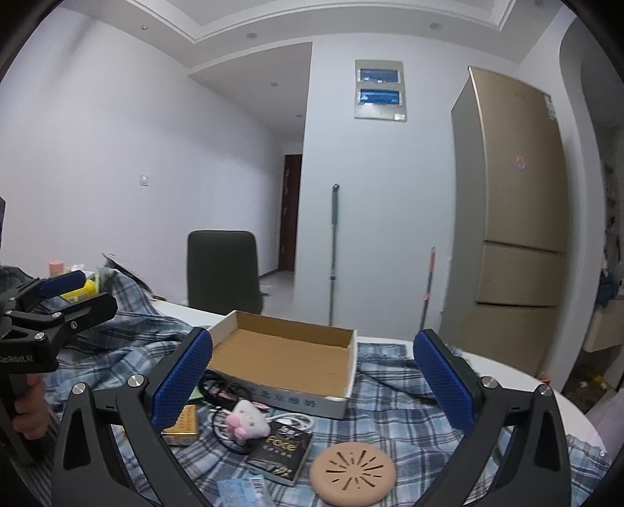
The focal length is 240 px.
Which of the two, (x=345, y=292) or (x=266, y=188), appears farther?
(x=266, y=188)

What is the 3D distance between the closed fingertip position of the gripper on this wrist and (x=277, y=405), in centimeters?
20.3

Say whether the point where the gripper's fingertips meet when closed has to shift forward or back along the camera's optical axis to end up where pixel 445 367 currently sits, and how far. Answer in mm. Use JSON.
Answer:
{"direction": "back", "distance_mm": 53}

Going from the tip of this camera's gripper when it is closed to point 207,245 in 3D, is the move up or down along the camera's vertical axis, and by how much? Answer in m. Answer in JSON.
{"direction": "up", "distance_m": 0.110}

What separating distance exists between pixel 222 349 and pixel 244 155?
3121 millimetres

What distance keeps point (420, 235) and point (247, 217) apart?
2558 millimetres

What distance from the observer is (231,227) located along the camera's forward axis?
292.8cm

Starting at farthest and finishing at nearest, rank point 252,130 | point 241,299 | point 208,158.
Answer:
point 252,130 → point 208,158 → point 241,299

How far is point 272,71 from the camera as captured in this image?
1787mm

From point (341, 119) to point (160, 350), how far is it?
151.7 centimetres

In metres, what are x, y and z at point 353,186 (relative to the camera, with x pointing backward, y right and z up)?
(-1.372, 0.254, 0.444)

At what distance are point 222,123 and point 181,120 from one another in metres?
0.70

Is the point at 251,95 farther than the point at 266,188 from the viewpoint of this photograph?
No

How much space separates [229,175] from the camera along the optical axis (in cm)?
272.9

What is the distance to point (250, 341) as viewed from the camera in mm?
422

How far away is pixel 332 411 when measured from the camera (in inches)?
9.75

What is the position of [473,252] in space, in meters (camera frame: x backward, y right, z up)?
(-0.892, 0.728, 0.036)

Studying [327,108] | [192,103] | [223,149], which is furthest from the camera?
[223,149]

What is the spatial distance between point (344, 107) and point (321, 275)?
43.50 inches

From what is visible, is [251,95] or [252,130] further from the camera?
[252,130]

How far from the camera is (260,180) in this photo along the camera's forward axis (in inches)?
138.86

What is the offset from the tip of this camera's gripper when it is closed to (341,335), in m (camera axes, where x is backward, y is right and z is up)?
(-0.292, 0.054, -0.101)

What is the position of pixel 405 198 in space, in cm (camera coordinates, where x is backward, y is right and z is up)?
(-129.5, 55.4, 36.2)

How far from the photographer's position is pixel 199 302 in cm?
113.9

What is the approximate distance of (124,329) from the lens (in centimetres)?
30.6

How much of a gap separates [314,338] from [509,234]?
2.898 ft

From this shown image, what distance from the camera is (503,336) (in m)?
0.77
